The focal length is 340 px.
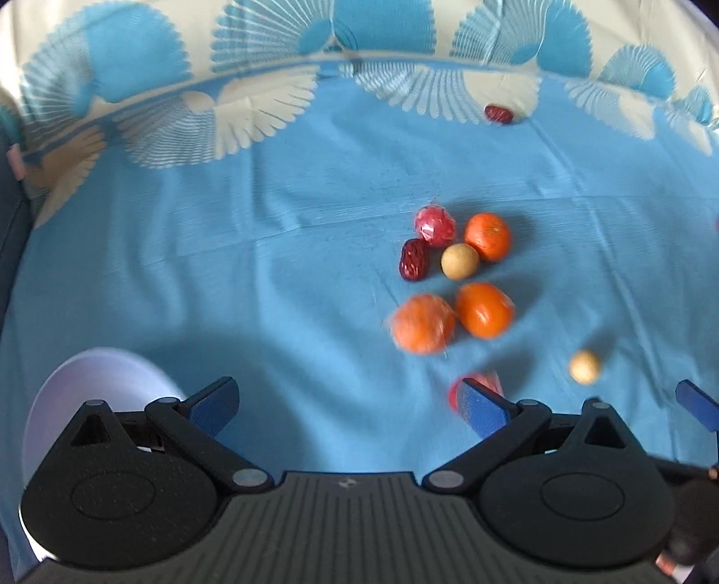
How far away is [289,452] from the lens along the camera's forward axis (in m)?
0.192

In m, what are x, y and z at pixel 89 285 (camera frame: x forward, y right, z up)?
(0.246, -0.247, 0.014)

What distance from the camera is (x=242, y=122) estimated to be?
320 mm

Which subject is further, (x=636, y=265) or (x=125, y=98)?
(x=125, y=98)

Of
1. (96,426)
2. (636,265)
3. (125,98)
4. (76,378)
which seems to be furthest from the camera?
(125,98)

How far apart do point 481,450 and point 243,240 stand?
0.777 ft

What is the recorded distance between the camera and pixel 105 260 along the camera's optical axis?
0.256 meters

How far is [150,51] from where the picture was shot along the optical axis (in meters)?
0.259

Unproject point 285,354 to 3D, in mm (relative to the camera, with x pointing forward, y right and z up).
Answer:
(220, -44, -37)

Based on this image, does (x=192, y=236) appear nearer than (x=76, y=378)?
No

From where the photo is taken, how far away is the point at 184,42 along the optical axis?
0.265 meters

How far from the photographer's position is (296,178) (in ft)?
0.922

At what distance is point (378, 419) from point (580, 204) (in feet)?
0.902

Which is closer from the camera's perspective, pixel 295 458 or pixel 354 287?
pixel 295 458

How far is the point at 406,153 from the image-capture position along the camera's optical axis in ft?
0.947

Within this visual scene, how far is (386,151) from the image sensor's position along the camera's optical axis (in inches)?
11.43

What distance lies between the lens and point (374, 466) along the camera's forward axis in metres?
0.186

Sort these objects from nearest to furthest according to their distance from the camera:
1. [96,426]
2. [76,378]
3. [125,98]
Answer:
[96,426]
[76,378]
[125,98]

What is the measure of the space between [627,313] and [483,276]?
0.477ft

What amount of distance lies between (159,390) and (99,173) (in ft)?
1.044

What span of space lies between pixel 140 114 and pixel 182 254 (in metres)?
0.251

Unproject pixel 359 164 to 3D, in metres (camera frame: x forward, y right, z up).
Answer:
(0.284, 0.009, 0.122)

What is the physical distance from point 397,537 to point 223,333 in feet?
0.687
